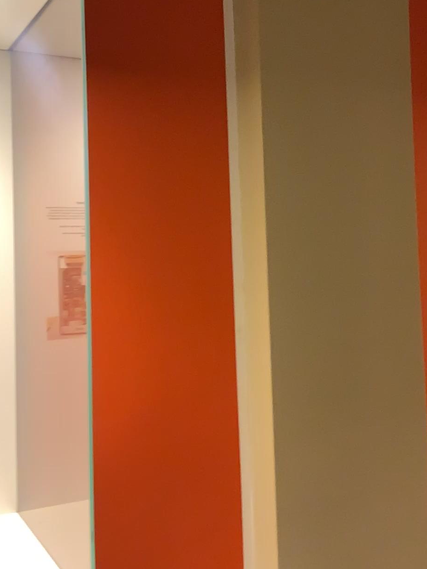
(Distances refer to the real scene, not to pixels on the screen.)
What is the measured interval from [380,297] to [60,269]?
1154 mm

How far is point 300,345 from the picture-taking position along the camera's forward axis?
203cm

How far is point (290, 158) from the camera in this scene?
78.3 inches

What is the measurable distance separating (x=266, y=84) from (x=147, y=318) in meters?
0.69

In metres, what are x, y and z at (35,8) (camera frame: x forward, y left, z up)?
(1.42, 0.35, 0.54)

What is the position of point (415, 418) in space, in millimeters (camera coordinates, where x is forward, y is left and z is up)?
(2271, -607, -401)

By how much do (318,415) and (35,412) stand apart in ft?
3.35

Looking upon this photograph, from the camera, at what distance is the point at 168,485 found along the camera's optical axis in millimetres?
1985

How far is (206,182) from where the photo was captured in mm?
2032

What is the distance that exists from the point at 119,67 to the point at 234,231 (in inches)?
21.0

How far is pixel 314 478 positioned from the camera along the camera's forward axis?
205cm

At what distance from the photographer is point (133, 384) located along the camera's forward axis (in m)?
1.94

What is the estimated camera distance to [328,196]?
206 centimetres

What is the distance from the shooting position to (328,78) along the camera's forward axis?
2056mm

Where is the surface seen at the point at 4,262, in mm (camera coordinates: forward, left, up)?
(1199, 335, 36)

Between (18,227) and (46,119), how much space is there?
0.19m

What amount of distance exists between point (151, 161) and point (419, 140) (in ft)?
3.11

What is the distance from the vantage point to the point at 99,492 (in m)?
1.91
